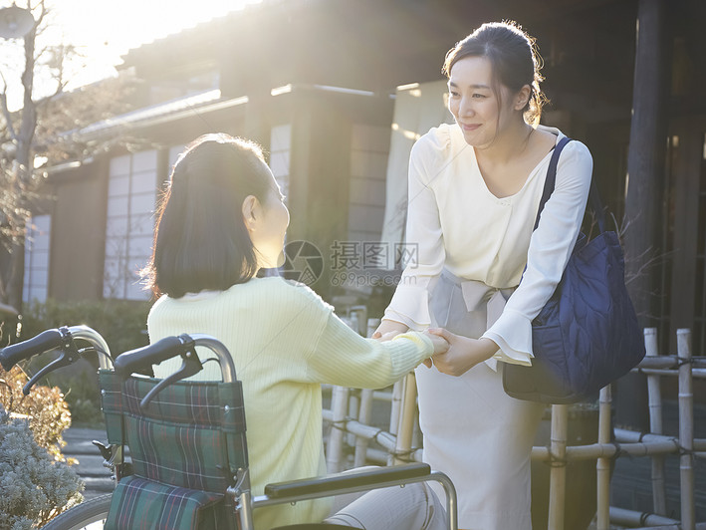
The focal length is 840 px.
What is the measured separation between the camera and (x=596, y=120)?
22.5 feet

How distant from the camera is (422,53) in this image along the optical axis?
7.22 meters

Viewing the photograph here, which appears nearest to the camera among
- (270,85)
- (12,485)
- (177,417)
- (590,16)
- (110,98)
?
(177,417)

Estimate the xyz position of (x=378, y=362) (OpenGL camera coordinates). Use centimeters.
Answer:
(6, -21, -181)

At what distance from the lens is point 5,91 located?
35.0 feet

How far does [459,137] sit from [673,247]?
499 centimetres

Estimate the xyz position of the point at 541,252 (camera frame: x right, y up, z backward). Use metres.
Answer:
(0.45, 0.03, -2.02)

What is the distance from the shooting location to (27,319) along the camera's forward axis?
9.91m

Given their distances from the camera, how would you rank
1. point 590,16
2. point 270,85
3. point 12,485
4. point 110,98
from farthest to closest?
point 110,98, point 270,85, point 590,16, point 12,485

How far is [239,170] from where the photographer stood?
177 centimetres

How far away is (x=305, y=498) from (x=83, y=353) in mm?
784

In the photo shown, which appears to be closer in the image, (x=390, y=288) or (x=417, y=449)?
(x=417, y=449)

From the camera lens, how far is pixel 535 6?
596 centimetres

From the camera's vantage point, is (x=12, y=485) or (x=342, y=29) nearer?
(x=12, y=485)

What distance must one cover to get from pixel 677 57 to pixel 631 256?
7.95 ft

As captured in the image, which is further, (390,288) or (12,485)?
(390,288)

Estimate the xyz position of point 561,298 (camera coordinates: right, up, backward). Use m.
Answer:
(0.50, -0.08, -2.02)

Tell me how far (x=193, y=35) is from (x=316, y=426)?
6175 millimetres

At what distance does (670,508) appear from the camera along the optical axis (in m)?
4.01

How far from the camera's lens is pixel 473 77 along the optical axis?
204 cm

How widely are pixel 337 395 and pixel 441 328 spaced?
74.0 inches

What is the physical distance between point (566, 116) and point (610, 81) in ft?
1.44

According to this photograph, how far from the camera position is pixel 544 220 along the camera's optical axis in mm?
2038
